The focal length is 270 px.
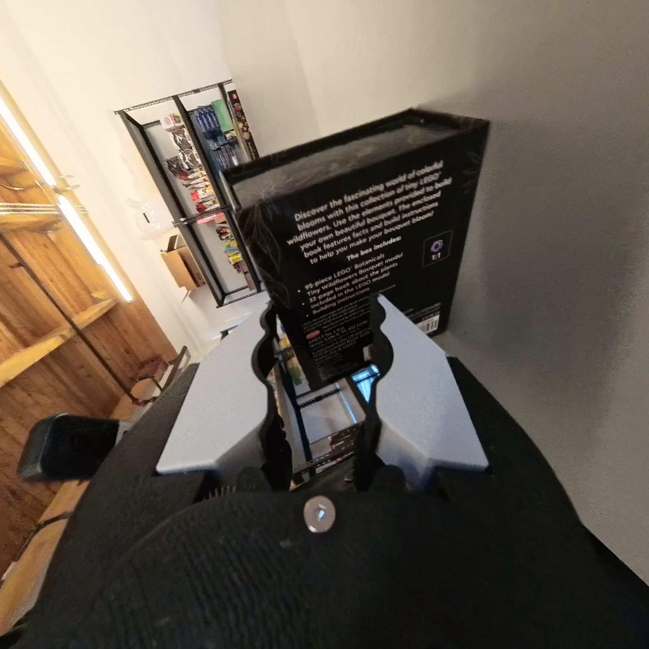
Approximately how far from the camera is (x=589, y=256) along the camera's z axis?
97mm

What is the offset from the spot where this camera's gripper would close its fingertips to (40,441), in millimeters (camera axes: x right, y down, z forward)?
(-189, 92, 30)

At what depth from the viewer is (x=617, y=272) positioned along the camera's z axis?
0.299 ft

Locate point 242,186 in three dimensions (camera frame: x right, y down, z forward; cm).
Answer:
(-3.3, -5.6, 11.1)

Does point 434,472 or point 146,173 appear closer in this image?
point 434,472

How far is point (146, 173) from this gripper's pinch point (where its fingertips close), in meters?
4.309

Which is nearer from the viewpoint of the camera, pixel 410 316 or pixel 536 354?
pixel 536 354

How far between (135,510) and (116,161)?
16.133 ft

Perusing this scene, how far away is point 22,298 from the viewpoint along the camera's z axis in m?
2.933

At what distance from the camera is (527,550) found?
0.159 feet

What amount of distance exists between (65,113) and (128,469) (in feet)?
16.892

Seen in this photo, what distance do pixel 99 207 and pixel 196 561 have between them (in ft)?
16.500

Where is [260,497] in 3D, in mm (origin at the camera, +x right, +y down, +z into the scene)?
(-12, 34, 53)

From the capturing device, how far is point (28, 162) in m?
3.316

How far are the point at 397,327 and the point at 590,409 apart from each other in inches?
3.74

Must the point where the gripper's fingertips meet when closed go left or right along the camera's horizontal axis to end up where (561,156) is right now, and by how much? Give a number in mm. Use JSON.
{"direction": "right", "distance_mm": 84}

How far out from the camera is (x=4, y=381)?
86.00 inches

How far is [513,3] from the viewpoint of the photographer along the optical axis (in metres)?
0.091

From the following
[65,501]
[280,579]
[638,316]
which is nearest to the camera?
[280,579]

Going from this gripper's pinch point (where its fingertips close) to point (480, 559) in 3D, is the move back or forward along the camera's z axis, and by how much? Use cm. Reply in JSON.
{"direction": "back", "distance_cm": 10.9}

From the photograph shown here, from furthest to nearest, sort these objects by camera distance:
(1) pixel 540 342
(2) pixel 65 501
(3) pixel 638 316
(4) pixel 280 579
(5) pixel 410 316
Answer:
(2) pixel 65 501 → (5) pixel 410 316 → (1) pixel 540 342 → (3) pixel 638 316 → (4) pixel 280 579

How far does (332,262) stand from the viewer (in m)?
0.123

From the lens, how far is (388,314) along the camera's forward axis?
11.5cm

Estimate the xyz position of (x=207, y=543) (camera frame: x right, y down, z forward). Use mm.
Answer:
(-20, 37, 47)

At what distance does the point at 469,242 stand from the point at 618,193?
6.7 centimetres

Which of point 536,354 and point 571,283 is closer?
point 571,283

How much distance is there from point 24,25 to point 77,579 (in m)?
5.429
